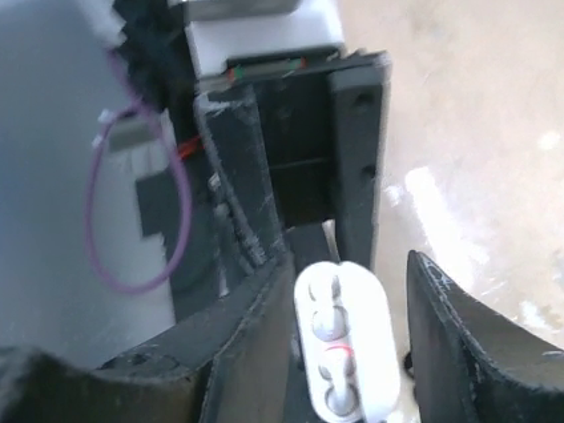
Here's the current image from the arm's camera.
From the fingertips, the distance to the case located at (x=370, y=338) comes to 2.5 inches.
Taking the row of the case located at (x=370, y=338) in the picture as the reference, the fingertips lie above it.
